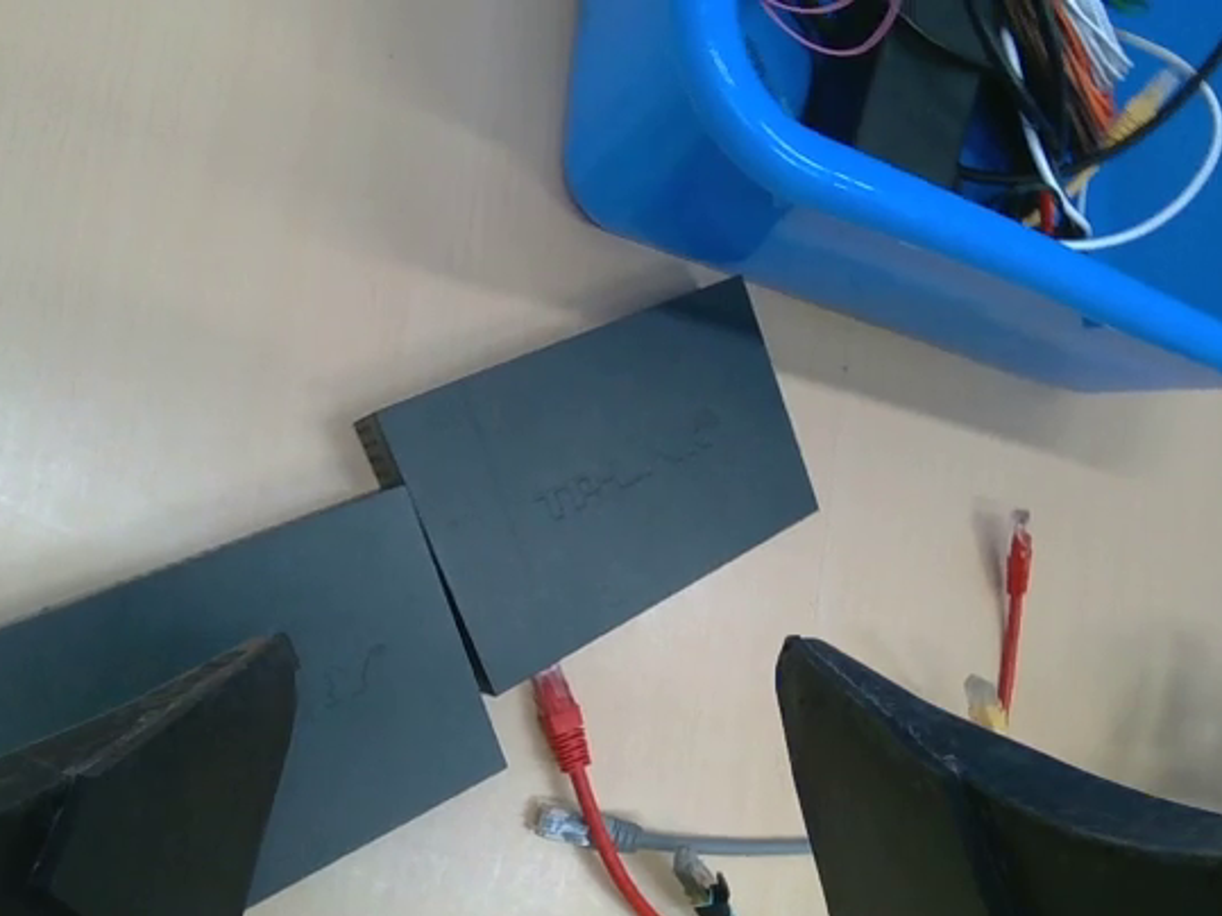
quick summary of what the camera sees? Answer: Two dark flat boxes and some loose cables lie on a pale table beside a blue bin of wires, with dark gripper fingers at the bottom edge.
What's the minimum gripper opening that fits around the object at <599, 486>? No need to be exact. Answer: roughly 10 cm
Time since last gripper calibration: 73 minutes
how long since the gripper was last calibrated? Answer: 73 minutes
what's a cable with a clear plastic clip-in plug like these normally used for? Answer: It's normally used to connect devices to a wired network.
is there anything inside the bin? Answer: Yes, wires and other items.
